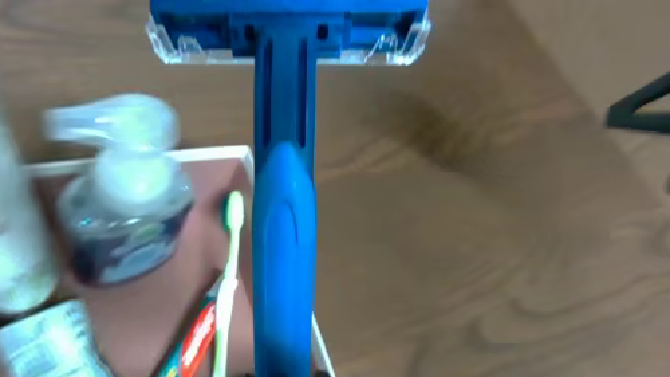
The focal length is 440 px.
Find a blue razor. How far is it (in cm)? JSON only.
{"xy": [286, 34], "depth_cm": 6.8}
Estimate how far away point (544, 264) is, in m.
0.505
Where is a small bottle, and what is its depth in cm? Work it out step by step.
Location: (125, 205)
Opposite edges: (58, 202), (187, 175)
Span in pixels = √((187 − 58)² + (202 − 175)²) = 132 px
Actual span ≈ 7.5 cm
Distance = focal length × actual span / span in pixels = 440 × 7.5 / 132 = 25.0 cm
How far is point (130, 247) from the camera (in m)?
0.274
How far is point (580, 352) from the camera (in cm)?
46.8
